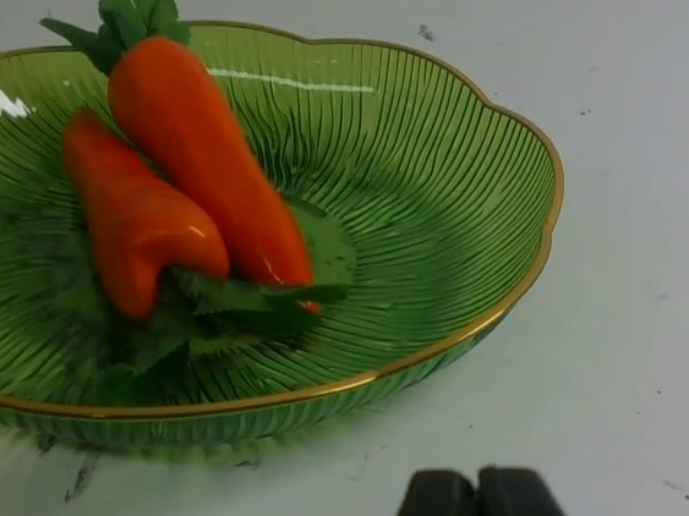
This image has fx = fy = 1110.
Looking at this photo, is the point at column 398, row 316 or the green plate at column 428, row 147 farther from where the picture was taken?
the green plate at column 428, row 147

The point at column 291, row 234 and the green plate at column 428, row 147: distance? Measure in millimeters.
about 85 mm

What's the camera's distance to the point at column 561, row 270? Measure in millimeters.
about 397 mm

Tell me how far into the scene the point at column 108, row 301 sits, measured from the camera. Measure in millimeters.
about 378 mm

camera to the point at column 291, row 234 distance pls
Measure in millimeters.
about 368 mm

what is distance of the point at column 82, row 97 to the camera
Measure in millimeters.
about 439 mm

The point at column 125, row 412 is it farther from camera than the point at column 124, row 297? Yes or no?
no

